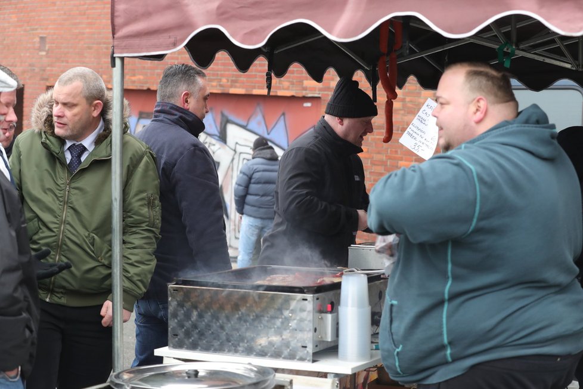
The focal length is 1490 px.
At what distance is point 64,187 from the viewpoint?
6617mm

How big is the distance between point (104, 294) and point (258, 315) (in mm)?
1282

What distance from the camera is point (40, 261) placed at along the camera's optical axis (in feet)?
20.7

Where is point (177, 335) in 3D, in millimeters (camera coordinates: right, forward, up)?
(-466, 6078, -573)

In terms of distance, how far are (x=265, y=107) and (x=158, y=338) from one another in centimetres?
1402

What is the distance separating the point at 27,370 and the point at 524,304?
1.75m

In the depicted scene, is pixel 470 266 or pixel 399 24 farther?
pixel 399 24

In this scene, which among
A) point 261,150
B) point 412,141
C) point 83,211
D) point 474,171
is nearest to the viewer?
point 474,171

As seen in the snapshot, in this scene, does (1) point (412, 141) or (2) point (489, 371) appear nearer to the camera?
(2) point (489, 371)

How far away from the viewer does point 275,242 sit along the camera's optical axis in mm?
8250

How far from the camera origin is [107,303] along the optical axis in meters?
6.67

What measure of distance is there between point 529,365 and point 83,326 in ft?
8.69

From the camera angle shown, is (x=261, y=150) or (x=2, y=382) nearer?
(x=2, y=382)

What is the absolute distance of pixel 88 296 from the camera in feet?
22.0

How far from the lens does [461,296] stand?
4664 millimetres

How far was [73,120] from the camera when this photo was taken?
21.9 feet

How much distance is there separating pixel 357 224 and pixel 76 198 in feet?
6.58

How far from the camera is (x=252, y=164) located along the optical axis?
59.1 ft

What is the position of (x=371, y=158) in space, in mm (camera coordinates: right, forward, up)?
(1082, 20266, 490)

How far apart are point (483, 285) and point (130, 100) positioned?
63.1ft

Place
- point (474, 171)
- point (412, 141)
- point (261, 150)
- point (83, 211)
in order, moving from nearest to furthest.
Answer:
point (474, 171), point (83, 211), point (412, 141), point (261, 150)

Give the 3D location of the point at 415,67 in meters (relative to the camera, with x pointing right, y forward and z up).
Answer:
(0.90, 10.74, 0.92)

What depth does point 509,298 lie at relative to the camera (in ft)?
15.2
